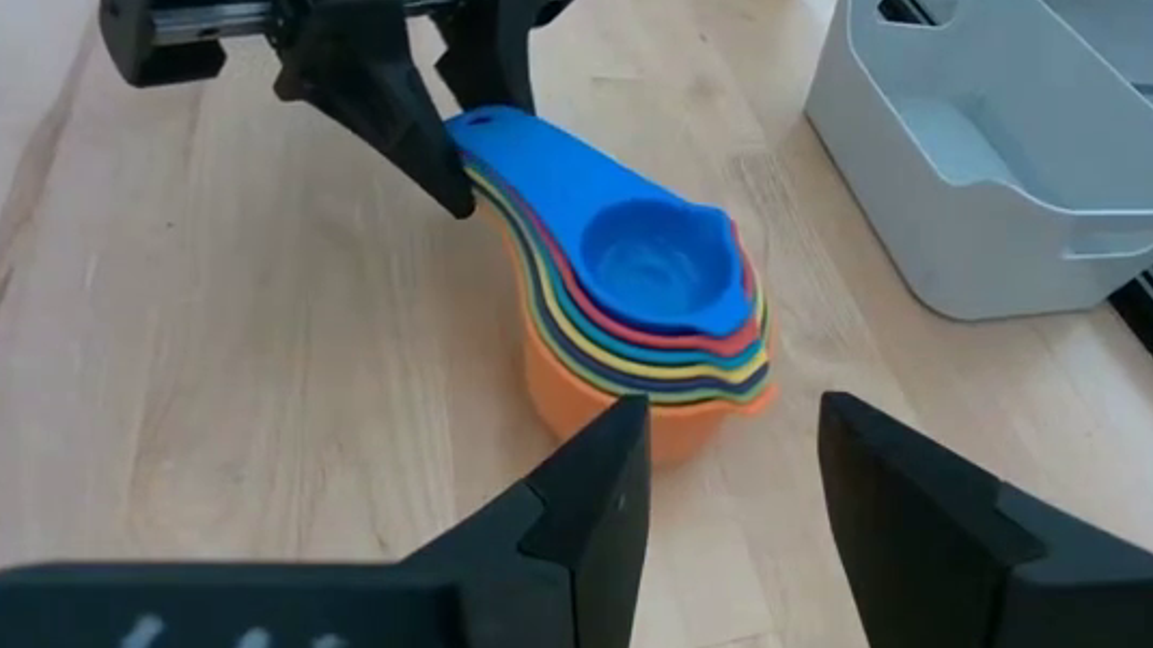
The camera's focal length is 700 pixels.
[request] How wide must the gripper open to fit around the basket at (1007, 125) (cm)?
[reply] Maybe 19.8 cm.
